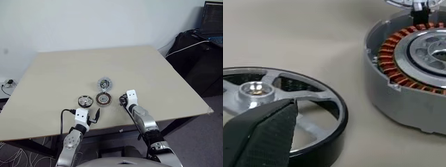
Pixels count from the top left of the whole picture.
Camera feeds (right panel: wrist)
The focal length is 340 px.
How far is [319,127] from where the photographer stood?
0.172 m

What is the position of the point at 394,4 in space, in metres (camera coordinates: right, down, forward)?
(0.038, -0.050, 0.214)

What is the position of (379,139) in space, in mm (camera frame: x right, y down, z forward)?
(23, 29, 174)

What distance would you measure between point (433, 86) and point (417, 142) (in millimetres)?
30

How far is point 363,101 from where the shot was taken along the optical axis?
0.656ft

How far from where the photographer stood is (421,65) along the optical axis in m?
0.174

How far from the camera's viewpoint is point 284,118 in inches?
3.76

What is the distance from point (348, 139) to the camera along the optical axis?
175 millimetres

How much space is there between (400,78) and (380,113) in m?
0.028

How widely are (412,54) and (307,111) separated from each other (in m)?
0.064

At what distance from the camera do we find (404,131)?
0.178 m

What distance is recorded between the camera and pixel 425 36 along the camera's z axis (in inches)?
7.72

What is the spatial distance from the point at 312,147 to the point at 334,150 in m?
0.016

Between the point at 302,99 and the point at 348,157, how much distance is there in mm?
37

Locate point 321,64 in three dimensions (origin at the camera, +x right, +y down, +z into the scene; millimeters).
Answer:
(-8, -13, 235)

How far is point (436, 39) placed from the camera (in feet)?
0.640

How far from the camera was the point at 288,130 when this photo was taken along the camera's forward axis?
0.328ft
